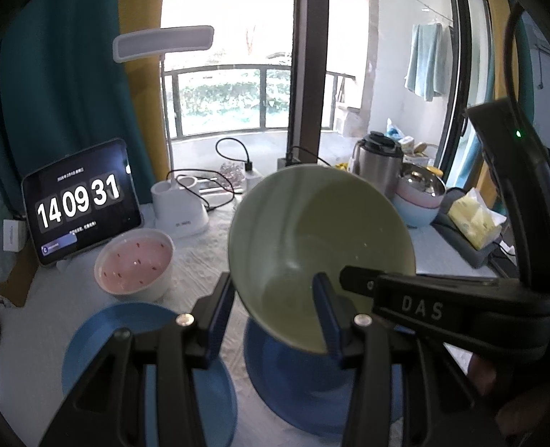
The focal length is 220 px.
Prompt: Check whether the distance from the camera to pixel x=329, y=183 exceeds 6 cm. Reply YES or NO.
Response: YES

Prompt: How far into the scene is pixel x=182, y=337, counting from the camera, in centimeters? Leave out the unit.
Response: 6.8

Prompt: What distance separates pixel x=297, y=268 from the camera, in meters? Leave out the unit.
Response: 0.173

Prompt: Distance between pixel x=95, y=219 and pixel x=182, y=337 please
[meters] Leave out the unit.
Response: 0.372

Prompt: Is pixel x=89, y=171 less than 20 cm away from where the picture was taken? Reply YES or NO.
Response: NO

